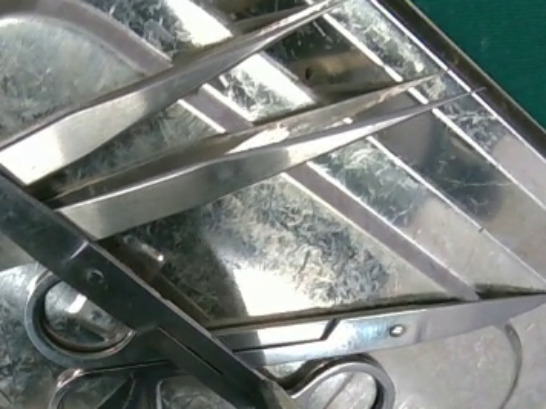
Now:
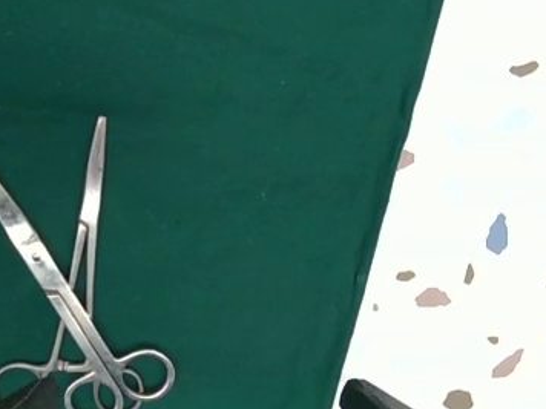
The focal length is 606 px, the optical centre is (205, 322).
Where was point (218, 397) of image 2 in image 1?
out of view
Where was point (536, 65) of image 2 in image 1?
out of view
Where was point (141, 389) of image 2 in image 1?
out of view
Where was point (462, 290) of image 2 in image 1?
out of view
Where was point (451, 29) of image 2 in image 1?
out of view
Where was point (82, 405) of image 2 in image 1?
out of view
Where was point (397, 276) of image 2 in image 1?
out of view
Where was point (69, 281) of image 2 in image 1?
out of view
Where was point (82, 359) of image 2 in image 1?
out of view
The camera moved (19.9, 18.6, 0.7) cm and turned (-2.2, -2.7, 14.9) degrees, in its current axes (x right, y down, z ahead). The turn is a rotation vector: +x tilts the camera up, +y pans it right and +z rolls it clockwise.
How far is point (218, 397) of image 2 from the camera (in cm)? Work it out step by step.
In image 1: out of view, so can't triangulate
Depth ≈ 30.4 cm
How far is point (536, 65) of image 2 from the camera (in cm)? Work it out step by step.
In image 1: out of view, so can't triangulate
Depth ≈ 26.6 cm
